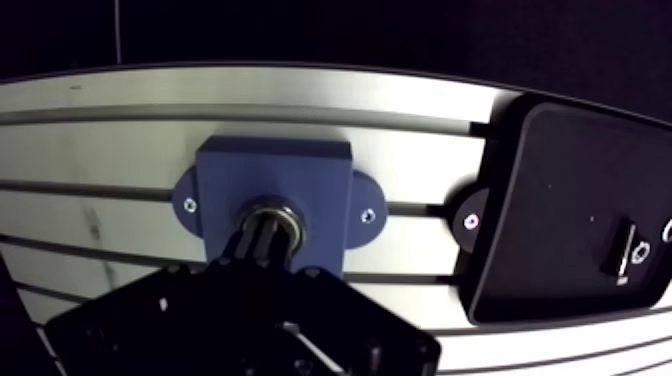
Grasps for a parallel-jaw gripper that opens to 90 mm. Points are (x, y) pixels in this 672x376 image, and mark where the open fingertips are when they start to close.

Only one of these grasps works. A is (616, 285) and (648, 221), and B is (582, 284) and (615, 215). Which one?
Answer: A

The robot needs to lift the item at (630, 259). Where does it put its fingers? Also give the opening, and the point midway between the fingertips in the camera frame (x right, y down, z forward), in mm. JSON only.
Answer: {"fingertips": [[598, 247], [652, 255]], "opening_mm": 69, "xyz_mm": [220, 40, 220]}

